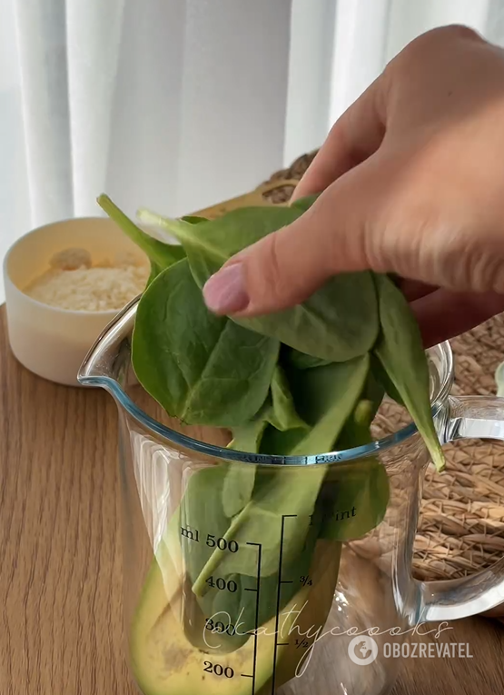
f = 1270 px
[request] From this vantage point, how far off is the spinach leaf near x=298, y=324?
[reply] About 38.6 cm.
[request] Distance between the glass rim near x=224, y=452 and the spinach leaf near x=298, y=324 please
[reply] About 4.5 cm.
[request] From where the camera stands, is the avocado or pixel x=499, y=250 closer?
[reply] Pixel x=499, y=250.
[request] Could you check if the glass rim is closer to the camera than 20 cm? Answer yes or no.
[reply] No.
